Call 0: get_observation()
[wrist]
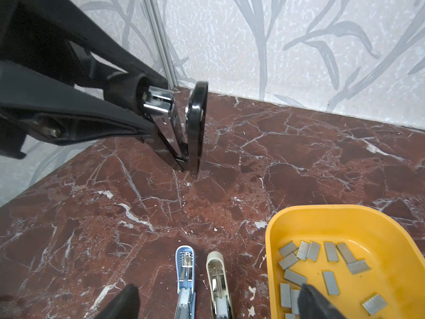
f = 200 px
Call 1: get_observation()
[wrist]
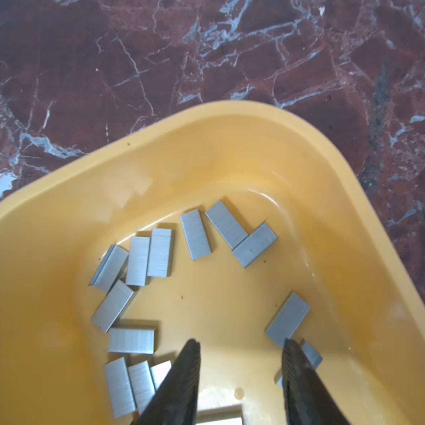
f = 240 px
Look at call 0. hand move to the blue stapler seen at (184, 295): 42 millimetres to the left; 168 millimetres down; 116 millimetres forward
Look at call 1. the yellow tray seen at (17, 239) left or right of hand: left
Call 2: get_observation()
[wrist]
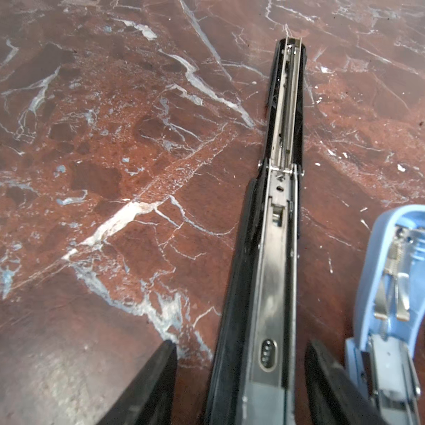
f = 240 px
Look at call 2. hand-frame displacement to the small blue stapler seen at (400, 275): 72 millimetres to the right; 18 millimetres up; 19 millimetres forward
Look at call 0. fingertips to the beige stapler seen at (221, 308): 189 millimetres
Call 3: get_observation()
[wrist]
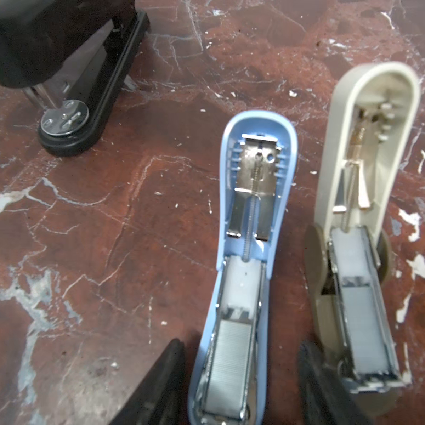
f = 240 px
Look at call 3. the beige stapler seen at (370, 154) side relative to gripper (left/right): right
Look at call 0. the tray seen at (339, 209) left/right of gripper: right
